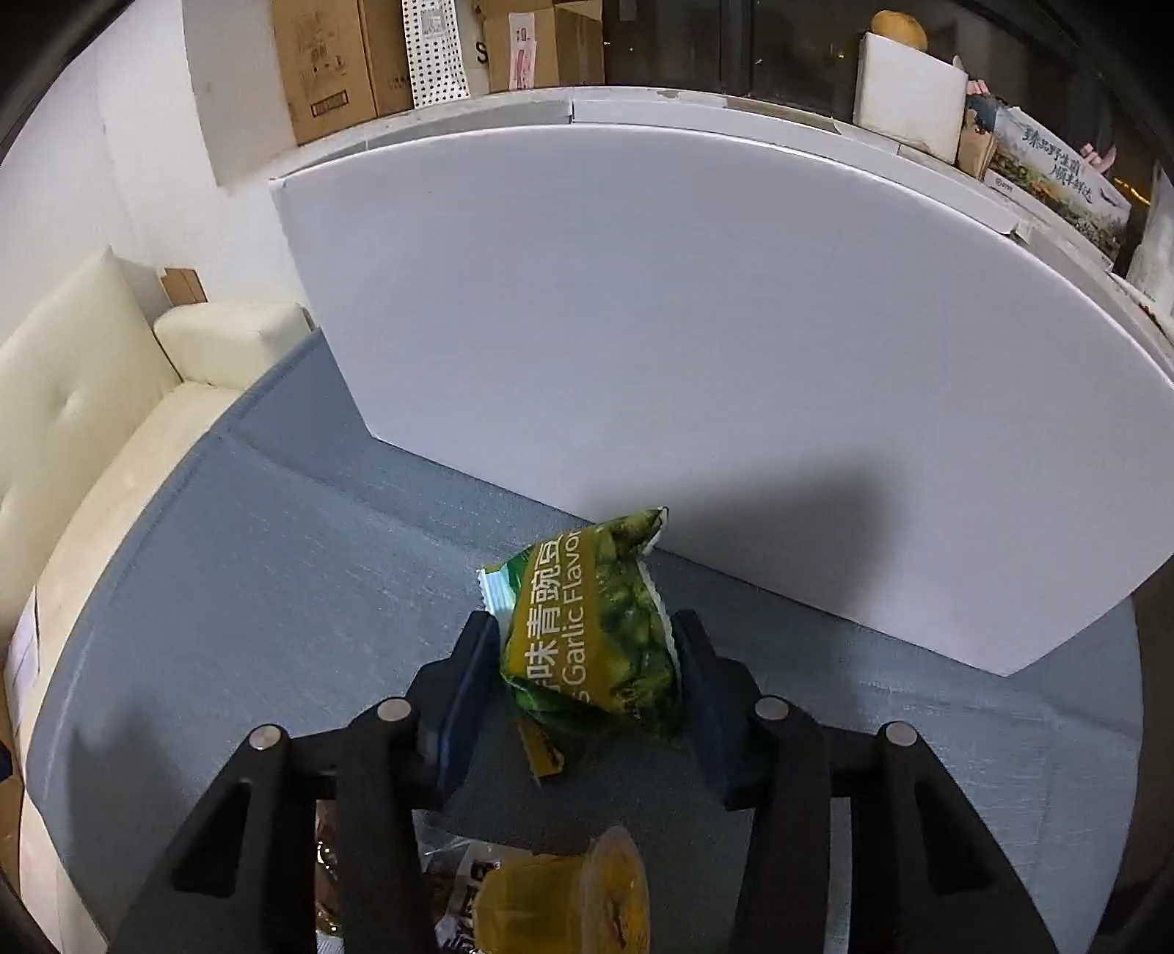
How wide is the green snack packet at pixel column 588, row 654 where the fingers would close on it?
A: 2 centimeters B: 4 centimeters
B
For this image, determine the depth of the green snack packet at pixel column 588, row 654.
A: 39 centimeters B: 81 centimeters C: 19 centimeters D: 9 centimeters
D
